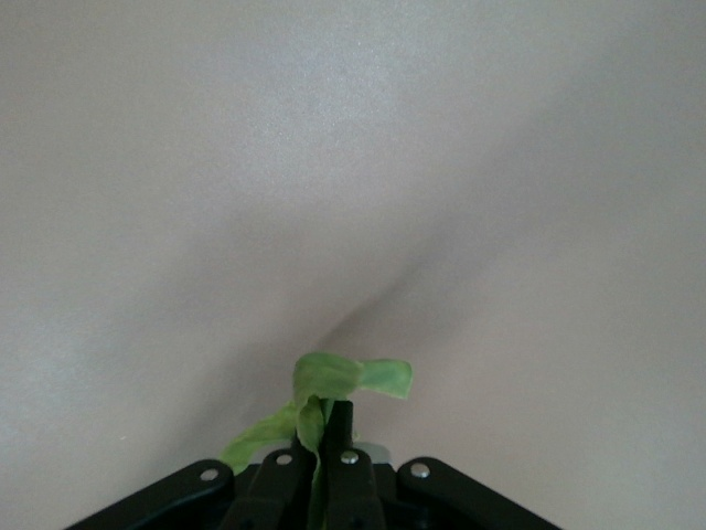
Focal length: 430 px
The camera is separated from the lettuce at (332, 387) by 15.0 centimetres.
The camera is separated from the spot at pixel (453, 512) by 9.4 centimetres.
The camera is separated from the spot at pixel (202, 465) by 11.0 centimetres.
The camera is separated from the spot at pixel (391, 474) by 11.7 centimetres.
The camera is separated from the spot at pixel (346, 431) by 13.6 centimetres.
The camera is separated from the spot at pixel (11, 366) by 21.7 centimetres.
